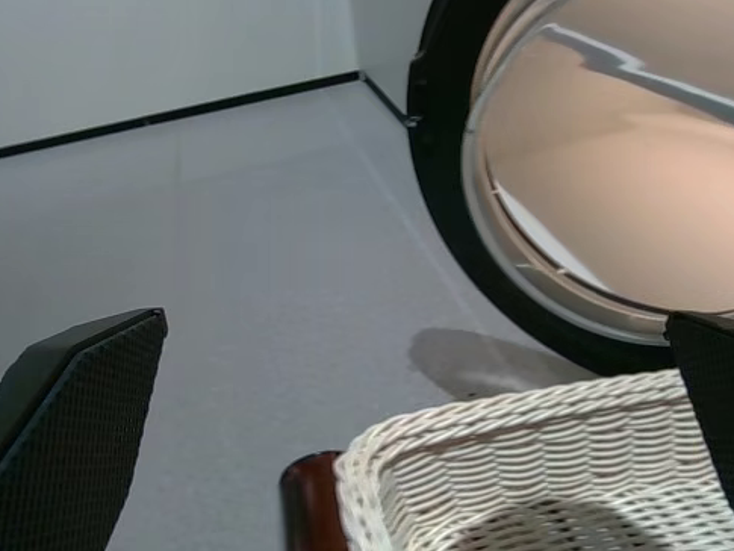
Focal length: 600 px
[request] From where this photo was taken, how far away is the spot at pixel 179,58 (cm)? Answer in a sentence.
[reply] The range from the camera to the spot at pixel 179,58 is 168.0 cm.
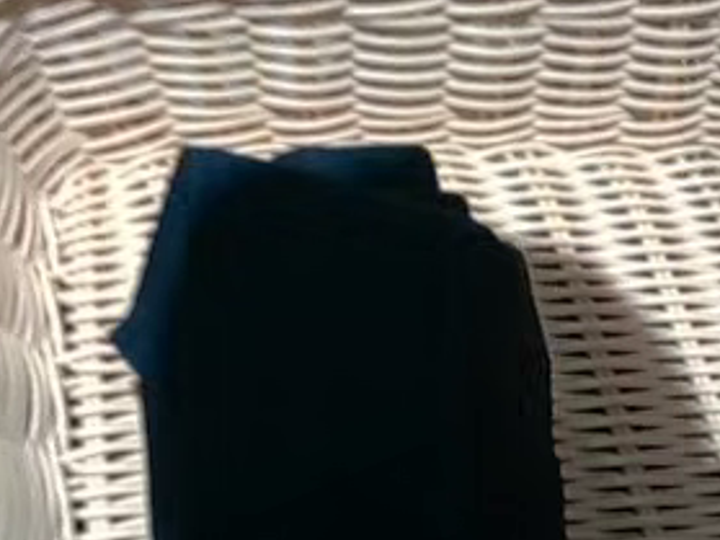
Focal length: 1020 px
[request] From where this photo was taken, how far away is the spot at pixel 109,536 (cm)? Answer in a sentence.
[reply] The range from the camera to the spot at pixel 109,536 is 21.2 cm.
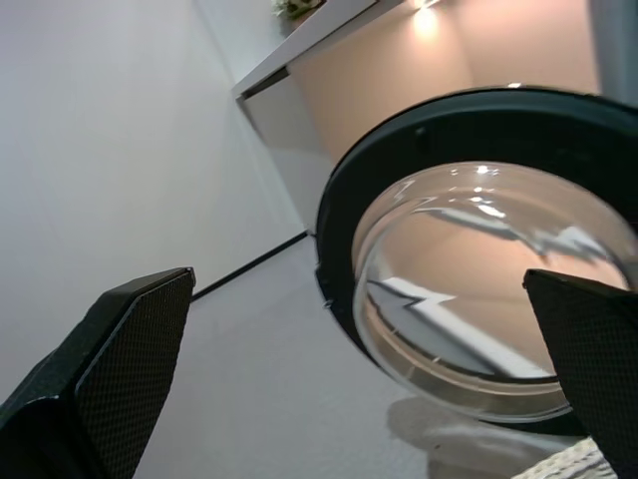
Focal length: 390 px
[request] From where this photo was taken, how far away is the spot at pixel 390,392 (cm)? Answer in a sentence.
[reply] The range from the camera to the spot at pixel 390,392 is 92.4 cm.
